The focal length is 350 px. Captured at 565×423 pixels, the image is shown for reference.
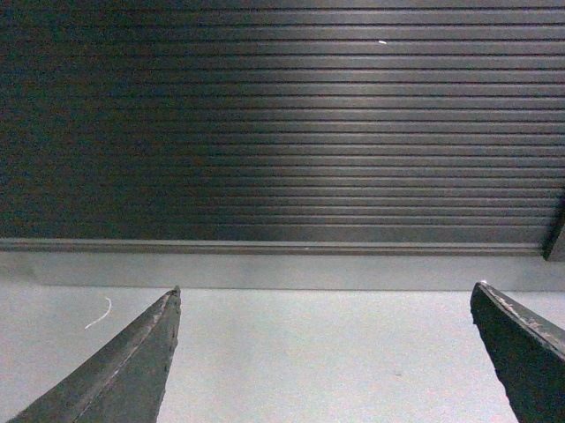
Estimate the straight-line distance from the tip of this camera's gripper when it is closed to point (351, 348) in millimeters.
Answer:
713

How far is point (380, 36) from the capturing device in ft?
1.96

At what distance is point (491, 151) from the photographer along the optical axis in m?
0.69

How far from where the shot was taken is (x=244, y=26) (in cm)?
59.4

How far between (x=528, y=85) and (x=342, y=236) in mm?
443

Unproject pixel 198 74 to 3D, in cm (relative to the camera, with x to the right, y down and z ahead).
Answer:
(-16.3, -25.6, 62.7)

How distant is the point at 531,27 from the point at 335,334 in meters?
0.68

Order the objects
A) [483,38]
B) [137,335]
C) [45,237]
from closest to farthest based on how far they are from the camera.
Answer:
1. [137,335]
2. [483,38]
3. [45,237]

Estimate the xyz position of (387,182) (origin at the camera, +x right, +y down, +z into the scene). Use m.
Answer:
(0.199, -0.073, 0.726)

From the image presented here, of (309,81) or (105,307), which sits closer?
(309,81)

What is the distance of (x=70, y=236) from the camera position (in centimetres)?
77.5

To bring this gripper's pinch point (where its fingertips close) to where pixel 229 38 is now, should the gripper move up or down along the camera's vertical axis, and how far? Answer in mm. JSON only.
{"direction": "up", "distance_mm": 331}

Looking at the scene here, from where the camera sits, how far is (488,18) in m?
0.58

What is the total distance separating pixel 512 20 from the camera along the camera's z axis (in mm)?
584

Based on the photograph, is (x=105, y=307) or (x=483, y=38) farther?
(x=105, y=307)

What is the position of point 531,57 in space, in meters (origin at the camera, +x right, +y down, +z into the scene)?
(0.417, -0.278, 0.610)

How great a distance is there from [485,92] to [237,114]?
454 mm

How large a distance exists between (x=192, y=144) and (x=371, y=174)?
0.36 m

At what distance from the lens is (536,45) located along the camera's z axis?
1.967ft

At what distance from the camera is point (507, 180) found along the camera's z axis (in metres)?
0.72

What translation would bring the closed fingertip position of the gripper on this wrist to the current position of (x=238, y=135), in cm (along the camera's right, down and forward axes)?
(-10.7, -18.3, 57.8)

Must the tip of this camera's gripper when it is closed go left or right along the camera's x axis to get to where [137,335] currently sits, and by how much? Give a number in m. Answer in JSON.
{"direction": "left", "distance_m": 0.043}

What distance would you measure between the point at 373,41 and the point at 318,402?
65.6cm

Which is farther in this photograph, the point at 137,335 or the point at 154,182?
the point at 154,182

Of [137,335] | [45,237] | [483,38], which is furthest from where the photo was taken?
[45,237]

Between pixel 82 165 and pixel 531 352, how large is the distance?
78.6cm

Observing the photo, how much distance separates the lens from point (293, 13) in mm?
583
